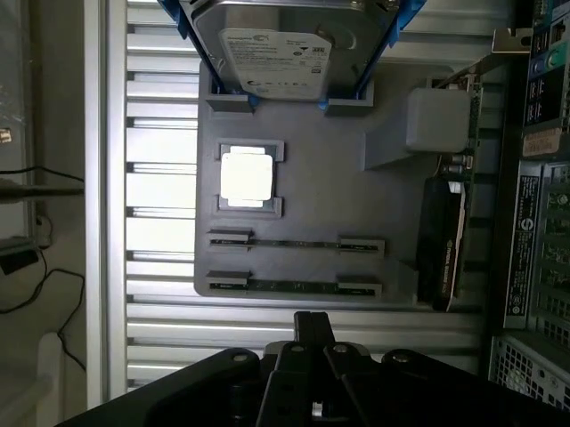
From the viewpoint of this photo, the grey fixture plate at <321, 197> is 12 inches away.
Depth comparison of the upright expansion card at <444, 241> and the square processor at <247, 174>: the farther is the square processor.
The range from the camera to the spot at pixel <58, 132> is 44 inches.
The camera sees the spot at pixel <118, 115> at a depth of 12 inches.
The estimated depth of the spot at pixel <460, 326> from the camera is 12 inches.
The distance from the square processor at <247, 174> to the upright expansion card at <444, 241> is 6 inches.
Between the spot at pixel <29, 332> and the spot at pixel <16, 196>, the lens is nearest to the spot at pixel <16, 196>.
